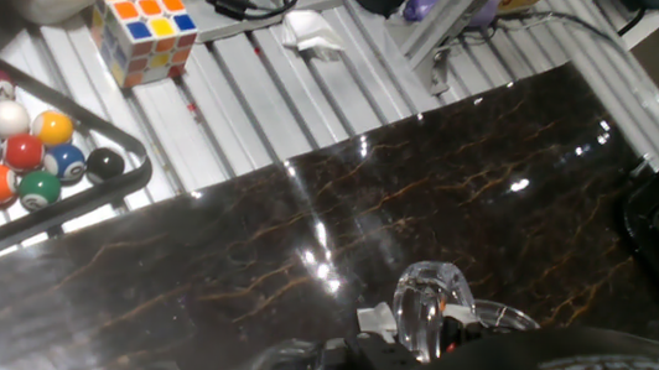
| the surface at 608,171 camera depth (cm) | 67.9 |
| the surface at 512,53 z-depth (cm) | 71.2 |
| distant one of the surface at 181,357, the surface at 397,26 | surface at 397,26 |
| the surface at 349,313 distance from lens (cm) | 43.2 |
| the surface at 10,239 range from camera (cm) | 34.7 |
